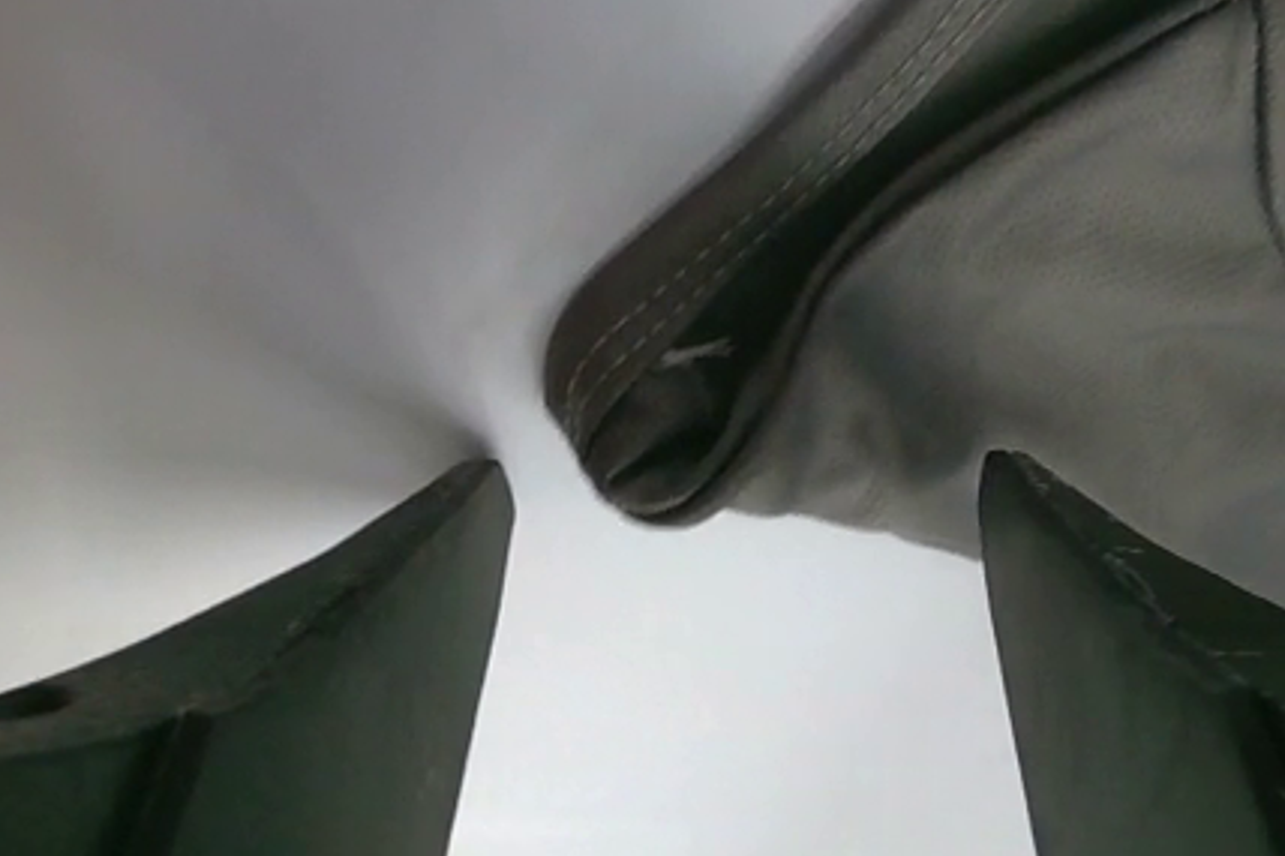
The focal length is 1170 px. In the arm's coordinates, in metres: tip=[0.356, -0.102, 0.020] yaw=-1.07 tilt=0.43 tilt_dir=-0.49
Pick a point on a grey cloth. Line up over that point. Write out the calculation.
Grey cloth: pixel (1268, 211)
Spot straight below the gripper: (729, 472)
Gap right in the picture ≈ 0.084 m
Gap up in the picture ≈ 0.018 m
Picture right, in the arm's axes = (cos(yaw), sin(yaw)) = (cos(-1.07), sin(-1.07)) = (0.480, -0.877)
Picture up, in the arm's axes = (-sin(yaw), cos(yaw)) = (0.877, 0.480)
Move = gap right * picture right + gap up * picture up = 0.084 * (0.480, -0.877) + 0.018 * (0.877, 0.480) = (0.056, -0.065) m
New position = tip + move = (0.356, -0.102) + (0.056, -0.065) = (0.412, -0.167) m
Distance to move = sqrt(0.056^2 + (-0.065)^2) = 0.086 m
Already lined up (within 0.02 m)? 0.086 >= 0.02, so no
